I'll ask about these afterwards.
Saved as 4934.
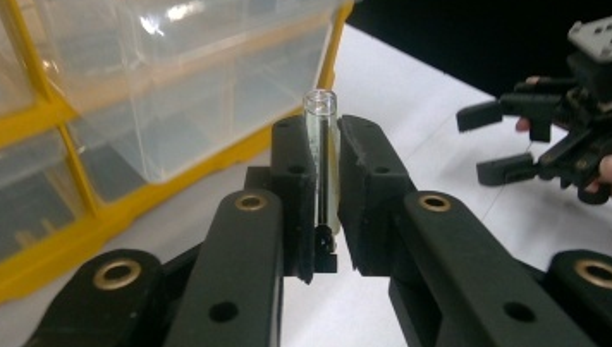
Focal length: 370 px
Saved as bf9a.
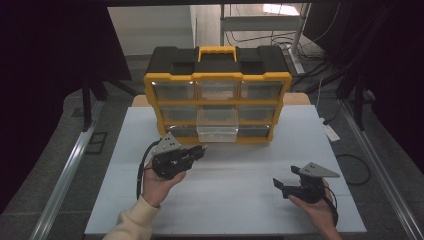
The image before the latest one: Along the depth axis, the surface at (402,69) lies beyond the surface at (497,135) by 3.1 inches.
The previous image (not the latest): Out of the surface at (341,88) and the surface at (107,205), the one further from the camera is the surface at (341,88).
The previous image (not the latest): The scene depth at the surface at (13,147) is 7.1 inches.
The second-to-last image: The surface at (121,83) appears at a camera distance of 5.3 inches.
